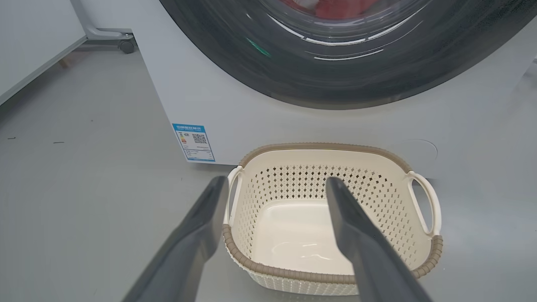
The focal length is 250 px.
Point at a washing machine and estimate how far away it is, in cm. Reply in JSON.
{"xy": [373, 56], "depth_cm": 32.4}
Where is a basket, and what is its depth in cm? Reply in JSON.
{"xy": [278, 227], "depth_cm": 45.2}
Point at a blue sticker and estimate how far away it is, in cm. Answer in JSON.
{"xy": [191, 133], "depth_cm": 49.4}
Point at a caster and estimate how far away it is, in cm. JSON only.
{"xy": [126, 46], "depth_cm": 90.3}
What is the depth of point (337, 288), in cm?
31.2
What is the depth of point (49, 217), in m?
0.454
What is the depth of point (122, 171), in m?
0.535
